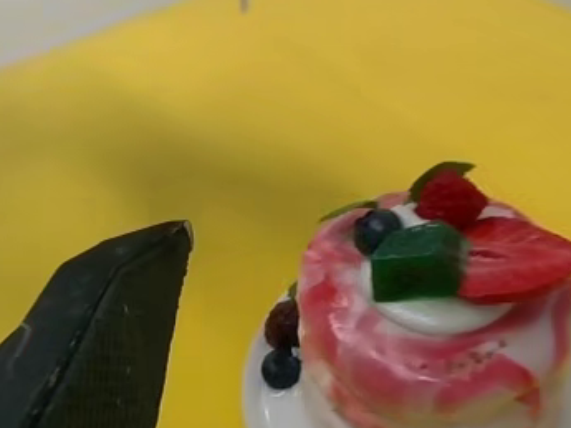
Operator: Which is further off, the surface at (131,349) or the surface at (523,392)?
Robot: surface at (523,392)
Operator: Give me the depth of the surface at (76,362). (Unit: cm) Digits only.
Robot: 6.7
Operator: how about the surface at (153,270), is it farther than 5cm from the camera
Robot: Yes
Operator: From this vantage point, how far off is the surface at (136,385) (cm)? Digits only.
Robot: 8.2
Operator: Tell me how far it is between the surface at (76,362) and the surface at (131,349). (Unit: cm) Digits only.
Robot: 1.3
Operator: Which of these two is further from the camera: the surface at (565,25), the surface at (65,356)?
Robot: surface at (565,25)
Operator: How far is it from the surface at (565,25) over to the surface at (65,356) (cm)? Digits only.
Robot: 40.7
